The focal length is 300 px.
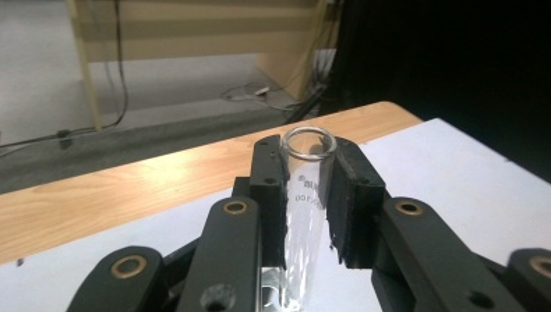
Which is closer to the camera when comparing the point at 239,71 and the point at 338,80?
the point at 338,80

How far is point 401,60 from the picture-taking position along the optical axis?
126.6 centimetres

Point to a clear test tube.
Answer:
(307, 199)

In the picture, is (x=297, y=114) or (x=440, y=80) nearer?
(x=440, y=80)

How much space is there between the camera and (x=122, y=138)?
139.2cm

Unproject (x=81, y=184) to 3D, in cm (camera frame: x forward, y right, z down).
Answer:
(31.8, -20.7, 3.0)

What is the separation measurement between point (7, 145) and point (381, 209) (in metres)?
1.63

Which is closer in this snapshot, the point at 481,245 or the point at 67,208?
the point at 67,208

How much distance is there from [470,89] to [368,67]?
434 millimetres

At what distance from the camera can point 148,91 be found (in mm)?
1760

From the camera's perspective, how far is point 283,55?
191.1cm

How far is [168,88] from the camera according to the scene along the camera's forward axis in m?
1.82

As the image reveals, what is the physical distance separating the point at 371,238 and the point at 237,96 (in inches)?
73.03

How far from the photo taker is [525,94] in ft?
3.00

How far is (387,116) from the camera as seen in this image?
0.56 metres

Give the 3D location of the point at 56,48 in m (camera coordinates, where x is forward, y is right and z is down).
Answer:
(2.017, -1.483, -0.733)

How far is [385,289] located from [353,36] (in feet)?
4.48

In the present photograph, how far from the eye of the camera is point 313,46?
170.6 centimetres
